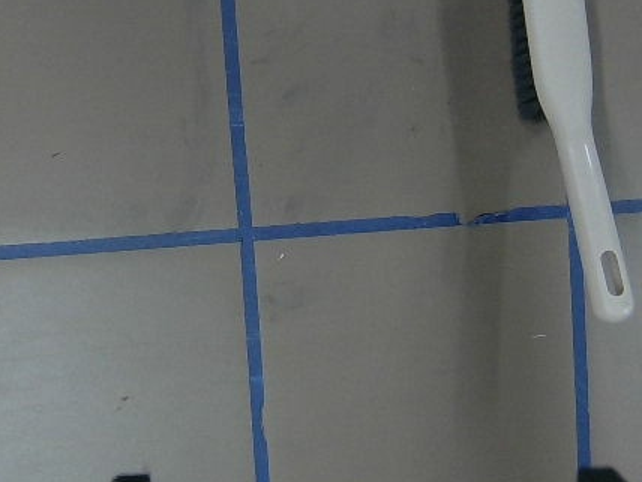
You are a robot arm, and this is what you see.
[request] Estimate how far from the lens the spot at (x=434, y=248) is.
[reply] about 50.1 centimetres
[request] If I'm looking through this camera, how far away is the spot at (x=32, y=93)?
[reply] about 47.2 centimetres
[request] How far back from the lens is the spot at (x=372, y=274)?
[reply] about 49.9 centimetres
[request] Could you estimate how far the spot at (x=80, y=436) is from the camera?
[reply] about 49.1 centimetres
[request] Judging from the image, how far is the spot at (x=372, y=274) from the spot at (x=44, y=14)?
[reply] about 29.0 centimetres
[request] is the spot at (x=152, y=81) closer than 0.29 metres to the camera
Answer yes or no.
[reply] no
